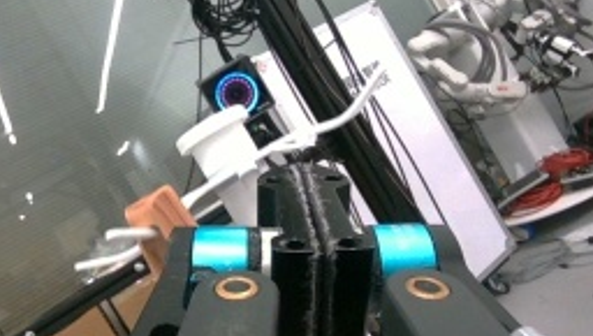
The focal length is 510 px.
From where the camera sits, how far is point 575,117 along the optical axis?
121.08 inches

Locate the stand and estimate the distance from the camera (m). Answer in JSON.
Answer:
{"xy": [221, 144], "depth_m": 0.155}

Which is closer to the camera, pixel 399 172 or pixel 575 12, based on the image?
pixel 399 172

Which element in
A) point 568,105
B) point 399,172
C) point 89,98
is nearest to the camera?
point 399,172

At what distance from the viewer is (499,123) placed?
9.142 feet

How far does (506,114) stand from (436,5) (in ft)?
3.33

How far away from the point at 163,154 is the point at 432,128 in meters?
1.36

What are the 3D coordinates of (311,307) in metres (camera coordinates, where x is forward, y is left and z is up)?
(0.088, -0.002, -0.024)

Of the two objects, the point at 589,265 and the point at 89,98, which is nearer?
the point at 589,265

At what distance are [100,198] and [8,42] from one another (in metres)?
0.90

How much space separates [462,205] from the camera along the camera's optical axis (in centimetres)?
237.9

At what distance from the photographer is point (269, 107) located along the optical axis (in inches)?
44.83

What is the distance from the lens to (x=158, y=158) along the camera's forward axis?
104.12 inches

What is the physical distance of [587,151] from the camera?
2.63 meters

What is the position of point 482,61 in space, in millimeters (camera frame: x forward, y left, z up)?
(2704, -947, 545)

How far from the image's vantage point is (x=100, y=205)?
246.1cm

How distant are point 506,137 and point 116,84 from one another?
209.5cm

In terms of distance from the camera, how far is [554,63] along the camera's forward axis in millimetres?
2681
